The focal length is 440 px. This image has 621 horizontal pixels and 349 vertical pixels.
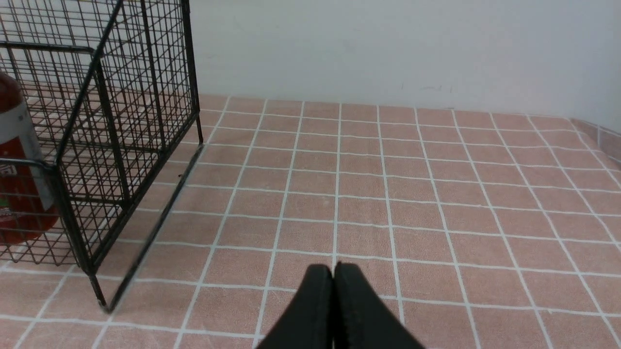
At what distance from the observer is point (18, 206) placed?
28.5cm

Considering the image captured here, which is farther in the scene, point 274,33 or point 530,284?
point 274,33

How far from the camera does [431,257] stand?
1.169ft

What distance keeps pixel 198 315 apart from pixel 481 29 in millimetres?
454

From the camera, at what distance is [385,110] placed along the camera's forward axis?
0.586m

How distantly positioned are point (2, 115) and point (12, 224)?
0.250ft

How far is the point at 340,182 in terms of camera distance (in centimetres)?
44.1

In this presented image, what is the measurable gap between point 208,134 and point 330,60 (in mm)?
182

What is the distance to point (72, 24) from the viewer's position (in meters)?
0.545

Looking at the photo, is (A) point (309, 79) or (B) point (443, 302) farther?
(A) point (309, 79)

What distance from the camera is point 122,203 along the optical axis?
13.18 inches

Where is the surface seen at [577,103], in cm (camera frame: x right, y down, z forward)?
(34.0, -10.5, 58.4)

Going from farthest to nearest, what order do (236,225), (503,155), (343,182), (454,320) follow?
1. (503,155)
2. (343,182)
3. (236,225)
4. (454,320)

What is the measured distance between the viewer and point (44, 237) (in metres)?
0.332

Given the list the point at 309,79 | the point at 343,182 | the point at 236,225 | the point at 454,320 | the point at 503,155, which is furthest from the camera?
the point at 309,79

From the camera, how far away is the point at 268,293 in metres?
0.317

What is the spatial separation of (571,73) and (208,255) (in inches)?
19.65

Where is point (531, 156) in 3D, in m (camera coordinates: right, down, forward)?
(0.240, -0.029, 0.500)

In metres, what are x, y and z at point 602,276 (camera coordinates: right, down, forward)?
(0.222, 0.074, 0.347)

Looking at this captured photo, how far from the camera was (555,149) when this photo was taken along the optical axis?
51.6cm

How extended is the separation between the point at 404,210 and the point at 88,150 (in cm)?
32.9

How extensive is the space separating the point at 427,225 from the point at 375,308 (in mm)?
312

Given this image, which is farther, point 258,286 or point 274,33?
point 274,33
